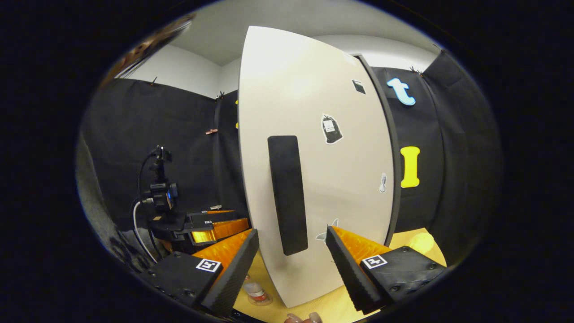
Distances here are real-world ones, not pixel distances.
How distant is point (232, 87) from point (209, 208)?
1.33 metres

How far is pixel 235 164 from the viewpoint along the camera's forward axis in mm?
1116

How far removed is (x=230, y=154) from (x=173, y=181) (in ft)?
1.78

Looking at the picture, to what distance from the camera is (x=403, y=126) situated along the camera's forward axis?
73.6 cm

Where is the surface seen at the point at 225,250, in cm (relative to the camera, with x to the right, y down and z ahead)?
(-5.2, 8.2, 9.2)

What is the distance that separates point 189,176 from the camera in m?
0.93

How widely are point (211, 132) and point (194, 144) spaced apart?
20.4cm

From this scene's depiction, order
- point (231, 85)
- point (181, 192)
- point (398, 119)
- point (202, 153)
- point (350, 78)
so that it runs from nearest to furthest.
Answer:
point (350, 78)
point (398, 119)
point (181, 192)
point (202, 153)
point (231, 85)

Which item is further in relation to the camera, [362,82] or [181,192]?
[181,192]

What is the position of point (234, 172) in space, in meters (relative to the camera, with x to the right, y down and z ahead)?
(-0.436, 0.074, 1.124)

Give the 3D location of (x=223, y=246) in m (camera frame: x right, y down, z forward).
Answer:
(-0.057, 0.082, 0.100)

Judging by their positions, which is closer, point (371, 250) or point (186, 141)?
point (371, 250)

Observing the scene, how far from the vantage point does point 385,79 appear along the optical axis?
2.417 ft

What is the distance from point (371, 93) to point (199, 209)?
130.6 cm

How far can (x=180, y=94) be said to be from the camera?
35.47 inches

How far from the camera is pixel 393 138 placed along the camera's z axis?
0.30 metres

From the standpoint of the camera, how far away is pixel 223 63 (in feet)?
4.31

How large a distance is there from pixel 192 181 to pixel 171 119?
2.094 feet

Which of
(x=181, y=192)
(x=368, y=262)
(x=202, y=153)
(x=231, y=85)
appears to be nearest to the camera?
(x=368, y=262)

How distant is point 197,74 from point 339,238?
6.281 feet

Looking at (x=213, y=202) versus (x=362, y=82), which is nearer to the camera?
(x=362, y=82)

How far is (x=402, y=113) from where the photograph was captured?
2.382ft

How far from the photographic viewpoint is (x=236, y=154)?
110.8 centimetres
